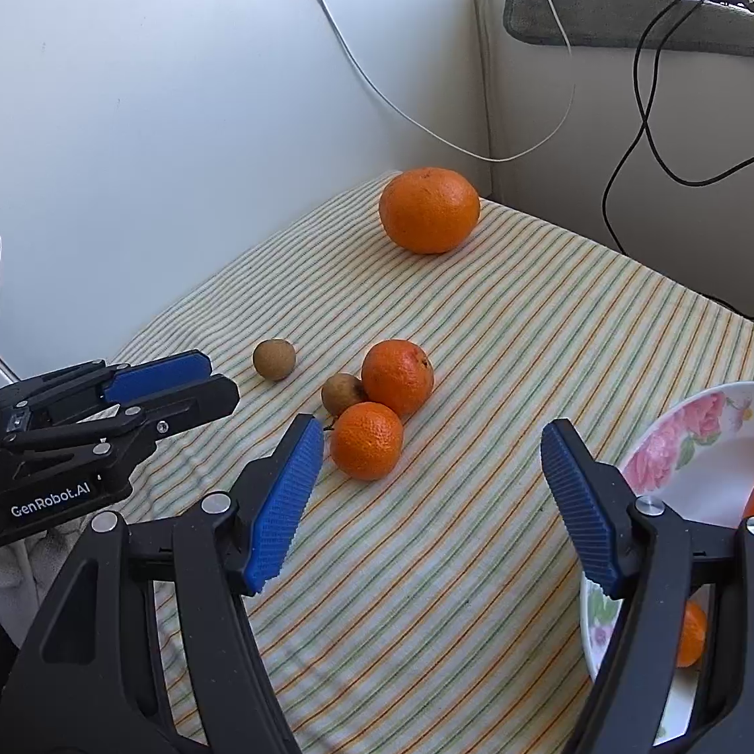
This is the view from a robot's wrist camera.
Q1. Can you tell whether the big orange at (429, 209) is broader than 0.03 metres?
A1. Yep.

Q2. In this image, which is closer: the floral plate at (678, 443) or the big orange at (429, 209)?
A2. floral plate

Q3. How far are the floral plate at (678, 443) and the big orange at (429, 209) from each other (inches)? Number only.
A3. 8.0

